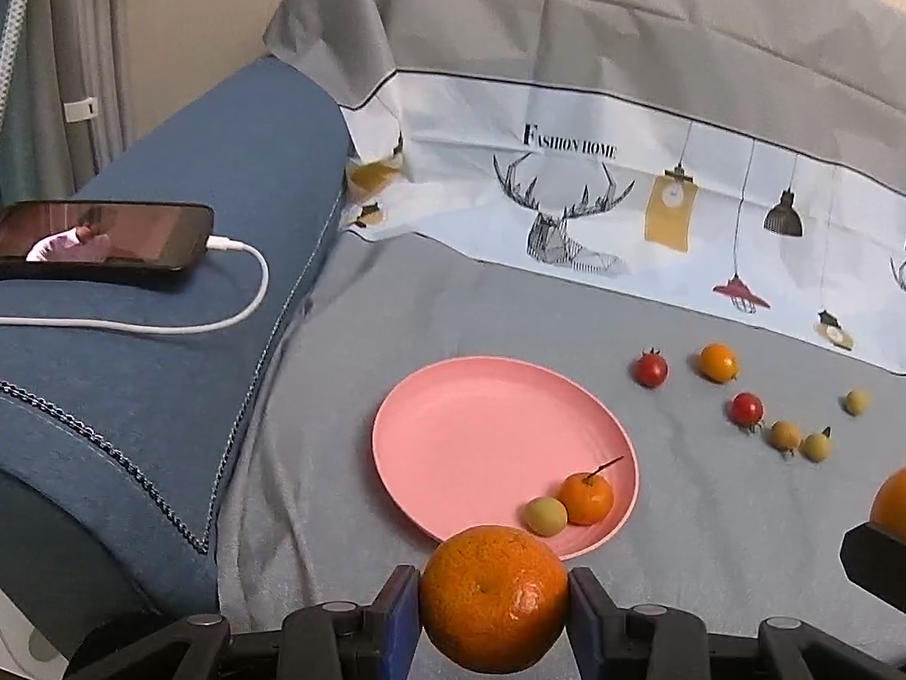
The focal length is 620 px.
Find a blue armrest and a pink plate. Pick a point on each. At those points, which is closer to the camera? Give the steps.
Blue armrest: pixel (183, 343), depth ~ 31.4 cm
Pink plate: pixel (481, 442), depth ~ 47.6 cm
Depths: 31.4 < 47.6
Closer: blue armrest
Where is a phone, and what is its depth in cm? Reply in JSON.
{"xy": [92, 243], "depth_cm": 29.9}
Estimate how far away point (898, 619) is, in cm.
42.7
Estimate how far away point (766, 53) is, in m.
0.650
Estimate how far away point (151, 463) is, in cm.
27.7
